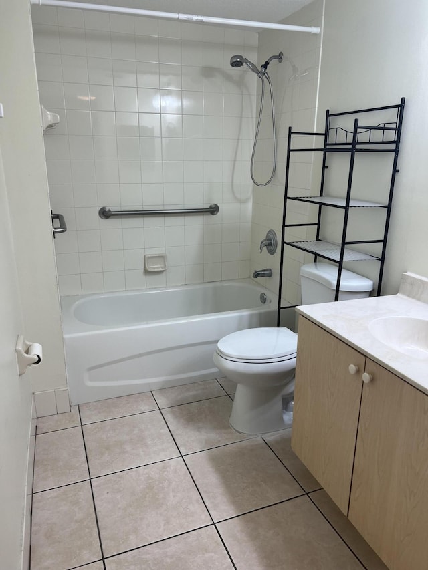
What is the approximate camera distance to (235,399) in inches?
83.4

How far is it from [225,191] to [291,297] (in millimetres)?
936

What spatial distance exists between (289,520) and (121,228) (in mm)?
2023

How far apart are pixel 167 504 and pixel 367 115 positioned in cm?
190

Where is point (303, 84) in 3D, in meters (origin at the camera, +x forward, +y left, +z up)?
(2.38, -0.51, 1.14)

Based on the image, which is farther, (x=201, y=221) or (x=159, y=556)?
(x=201, y=221)

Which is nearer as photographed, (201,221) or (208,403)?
(208,403)

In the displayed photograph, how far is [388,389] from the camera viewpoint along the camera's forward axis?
1175mm

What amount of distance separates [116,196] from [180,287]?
80 cm

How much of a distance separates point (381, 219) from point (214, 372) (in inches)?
52.0

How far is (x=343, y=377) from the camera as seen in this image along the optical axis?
1.36m

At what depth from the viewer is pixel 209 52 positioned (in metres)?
2.77

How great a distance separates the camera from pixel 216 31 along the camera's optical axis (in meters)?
2.74

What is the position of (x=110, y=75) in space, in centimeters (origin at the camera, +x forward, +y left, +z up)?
(259, 64, 129)

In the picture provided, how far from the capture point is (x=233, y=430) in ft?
6.91

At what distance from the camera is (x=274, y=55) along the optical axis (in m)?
2.59

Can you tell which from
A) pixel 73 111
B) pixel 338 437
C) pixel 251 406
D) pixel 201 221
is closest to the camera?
pixel 338 437

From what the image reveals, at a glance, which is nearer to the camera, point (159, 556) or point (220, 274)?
point (159, 556)

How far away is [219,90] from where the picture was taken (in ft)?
9.36

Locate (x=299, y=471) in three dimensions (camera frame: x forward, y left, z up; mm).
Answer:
(1840, -374, -819)

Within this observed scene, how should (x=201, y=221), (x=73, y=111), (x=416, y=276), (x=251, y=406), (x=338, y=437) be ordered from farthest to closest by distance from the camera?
1. (x=201, y=221)
2. (x=73, y=111)
3. (x=251, y=406)
4. (x=416, y=276)
5. (x=338, y=437)

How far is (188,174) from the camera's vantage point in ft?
9.62

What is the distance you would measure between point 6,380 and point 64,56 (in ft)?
6.72
